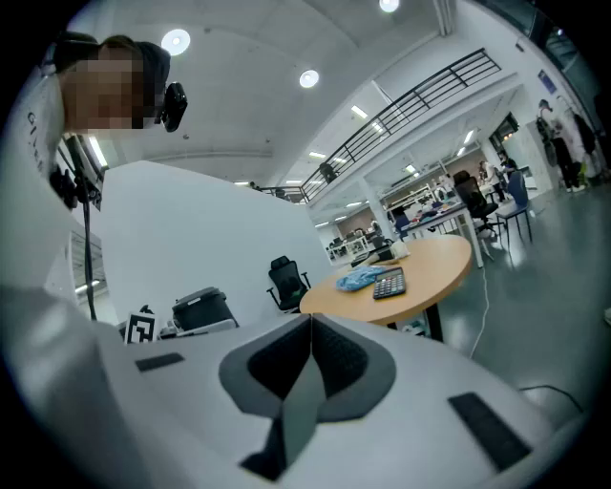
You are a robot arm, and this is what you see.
Q: How far apart, point to point, are the calculator located at (389, 283) and pixel (416, 249)?
A: 1.6 ft
Q: How far apart, point to point, are pixel (316, 155) and pixel (247, 124)?
A: 12.9 ft
Q: How far apart, point to point, are pixel (181, 181) and pixel (317, 247)?
A: 10.3 ft
Q: How far apart, point to point, are pixel (174, 249) and pixel (341, 138)?
A: 26.6 ft
Q: From the camera, how far is the calculator located at (389, 283)?
A: 1.6 ft
Q: Which of pixel (416, 249) and pixel (174, 249) is at the greater distance from the camera?
A: Pixel (174, 249)
Q: I'd like the distance from the camera to pixel (181, 181).
A: 6.5 ft
Q: Camera distance of pixel (247, 124)?
A: 14.5 ft
